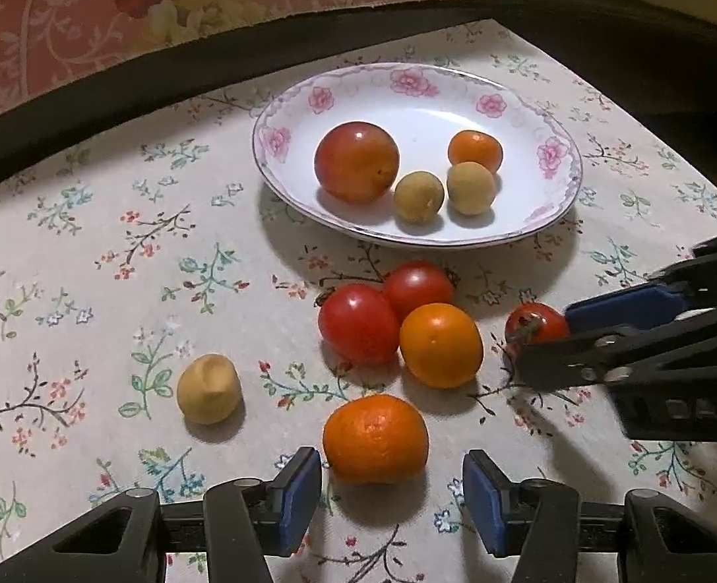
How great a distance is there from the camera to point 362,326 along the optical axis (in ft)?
0.633

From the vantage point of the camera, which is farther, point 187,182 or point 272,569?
point 187,182

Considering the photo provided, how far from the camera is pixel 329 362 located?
20.7cm

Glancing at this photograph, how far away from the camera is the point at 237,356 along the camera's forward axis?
0.679 ft

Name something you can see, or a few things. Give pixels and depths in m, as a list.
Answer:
- mandarin [375,438]: 0.153 m

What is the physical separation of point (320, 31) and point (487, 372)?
296 millimetres

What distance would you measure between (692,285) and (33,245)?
1.099 feet

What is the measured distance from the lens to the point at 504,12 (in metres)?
0.407

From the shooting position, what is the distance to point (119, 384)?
0.194 m

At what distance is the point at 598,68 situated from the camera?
52.1cm

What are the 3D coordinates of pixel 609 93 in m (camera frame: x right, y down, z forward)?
(0.327, -0.275, 0.565)

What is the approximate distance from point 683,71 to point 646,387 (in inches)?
29.83

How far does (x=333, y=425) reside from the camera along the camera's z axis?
160 mm

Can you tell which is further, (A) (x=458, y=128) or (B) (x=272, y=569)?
(A) (x=458, y=128)

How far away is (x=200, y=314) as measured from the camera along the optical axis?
22.1 centimetres

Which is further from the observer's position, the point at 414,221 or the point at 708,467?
the point at 414,221

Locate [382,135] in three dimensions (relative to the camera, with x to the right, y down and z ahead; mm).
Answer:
(11, -79, 242)

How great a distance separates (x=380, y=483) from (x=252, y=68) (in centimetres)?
31.6
